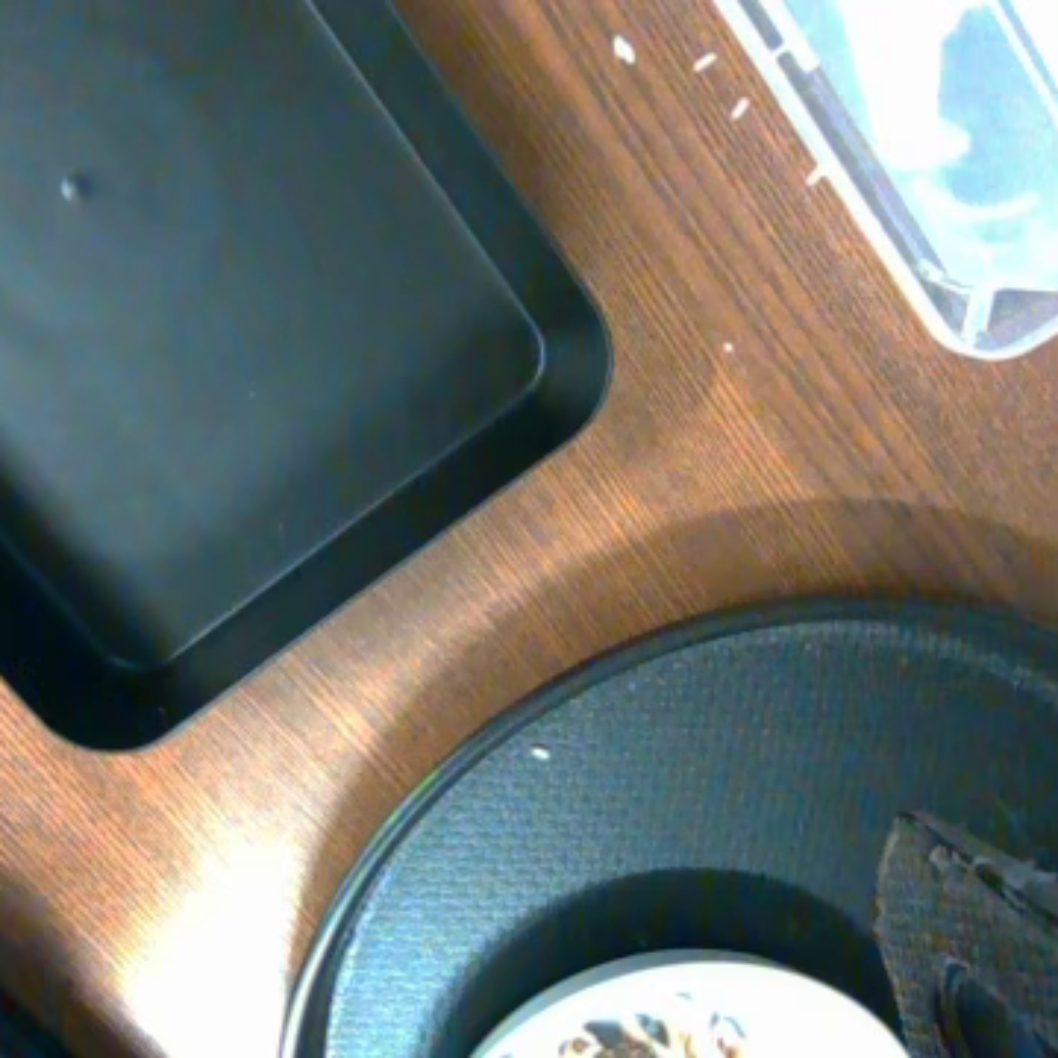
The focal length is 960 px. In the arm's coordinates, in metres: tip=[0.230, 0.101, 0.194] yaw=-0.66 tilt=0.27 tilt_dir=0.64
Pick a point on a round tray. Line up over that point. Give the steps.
Round tray: pixel (659, 812)
Going straight down, the gripper lands at: (371, 512)
Error right in the image ≈ 0.099 m
Error up in the image ≈ -0.105 m
Image right, in the arm's axes = (cos(yaw), sin(yaw)) = (cos(-0.66), sin(-0.66)) = (0.790, -0.613)
Image up, in the arm's axes = (-sin(yaw), cos(yaw)) = (0.613, 0.790)
Move = error right * image right + error up * image up = 0.099 * (0.790, -0.613) + (-0.105) * (0.613, 0.790) = (0.014, -0.144) m
Target = tip + move = (0.230, 0.101) + (0.014, -0.144) = (0.244, -0.043) m
Length of the move = sqrt(0.014^2 + (-0.144)^2) = 0.145 m
Already lined up (within 0.02 m)? 0.145 >= 0.02, so no
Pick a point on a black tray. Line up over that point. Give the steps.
Black tray: pixel (104, 254)
Going straight down, the gripper lands at: (371, 512)
Error right in the image ≈ -0.078 m
Error up in the image ≈ 0.076 m
Image right, in the arm's axes = (cos(yaw), sin(yaw)) = (cos(-0.66), sin(-0.66)) = (0.790, -0.613)
Image up, in the arm's axes = (-sin(yaw), cos(yaw)) = (0.613, 0.790)
Move = error right * image right + error up * image up = -0.078 * (0.790, -0.613) + 0.076 * (0.613, 0.790) = (-0.015, 0.108) m
Target = tip + move = (0.230, 0.101) + (-0.015, 0.108) = (0.215, 0.209) m
Length of the move = sqrt((-0.015)^2 + 0.108^2) = 0.109 m
Already lined up (within 0.02 m)? 0.109 >= 0.02, so no
